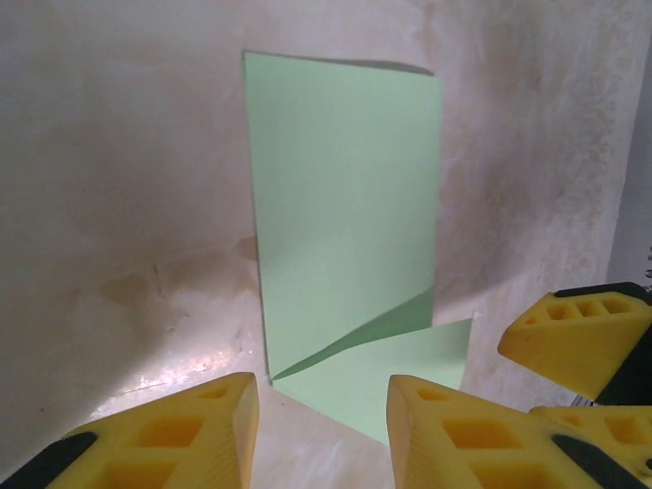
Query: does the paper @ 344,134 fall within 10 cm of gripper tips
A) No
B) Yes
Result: B) Yes
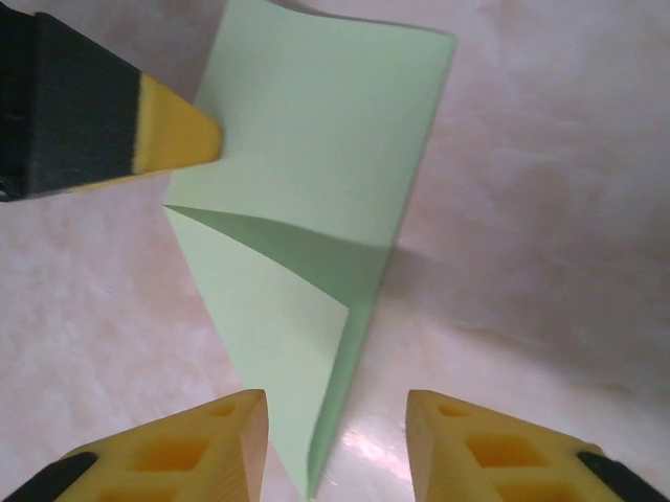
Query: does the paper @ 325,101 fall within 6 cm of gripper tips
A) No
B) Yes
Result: A) No
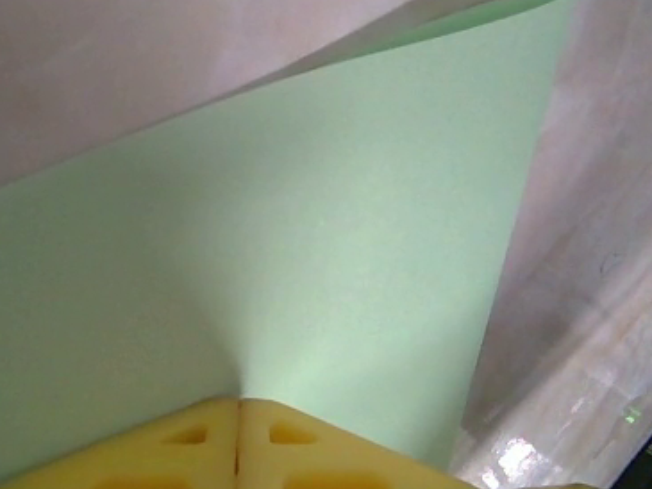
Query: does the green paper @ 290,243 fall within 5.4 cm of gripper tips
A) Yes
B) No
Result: A) Yes
